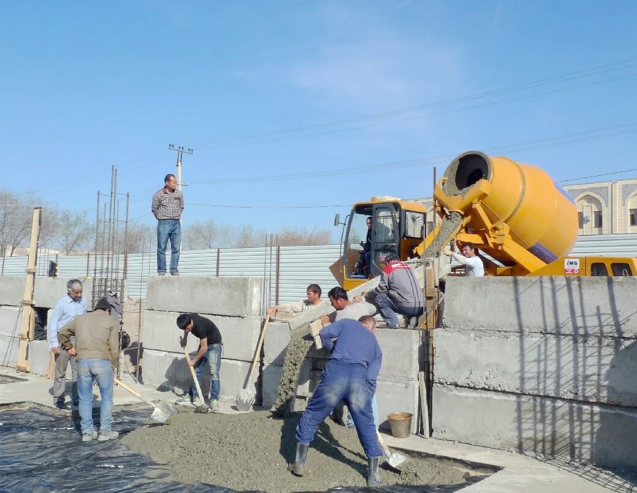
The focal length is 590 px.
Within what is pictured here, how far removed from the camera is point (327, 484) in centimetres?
539

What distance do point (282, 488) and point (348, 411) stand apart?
2.08m

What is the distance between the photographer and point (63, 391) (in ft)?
30.1

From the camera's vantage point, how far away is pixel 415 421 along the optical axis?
6.95 metres

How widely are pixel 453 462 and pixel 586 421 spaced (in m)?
1.36

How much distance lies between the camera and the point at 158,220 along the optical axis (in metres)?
10.7

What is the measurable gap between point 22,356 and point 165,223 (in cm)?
466

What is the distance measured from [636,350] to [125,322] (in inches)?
399

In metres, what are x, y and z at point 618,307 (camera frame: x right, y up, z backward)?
(2.92, -0.60, -5.71)

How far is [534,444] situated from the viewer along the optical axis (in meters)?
6.11

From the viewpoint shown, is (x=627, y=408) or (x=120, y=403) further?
(x=120, y=403)

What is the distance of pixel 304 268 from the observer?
19.2 metres

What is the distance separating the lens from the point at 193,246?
156 ft

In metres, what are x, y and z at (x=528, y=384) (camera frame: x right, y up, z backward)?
(2.21, -1.45, -6.18)

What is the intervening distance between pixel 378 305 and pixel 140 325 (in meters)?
6.33

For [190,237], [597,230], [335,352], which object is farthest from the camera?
[190,237]

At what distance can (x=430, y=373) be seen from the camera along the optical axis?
7074mm

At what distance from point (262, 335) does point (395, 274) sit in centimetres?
239

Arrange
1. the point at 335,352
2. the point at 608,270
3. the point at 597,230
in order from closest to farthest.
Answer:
1. the point at 335,352
2. the point at 608,270
3. the point at 597,230

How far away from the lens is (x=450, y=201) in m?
8.53

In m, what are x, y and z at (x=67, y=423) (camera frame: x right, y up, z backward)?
(-3.31, -2.35, -7.75)

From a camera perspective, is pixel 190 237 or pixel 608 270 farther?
pixel 190 237

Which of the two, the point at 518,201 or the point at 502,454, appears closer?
the point at 502,454
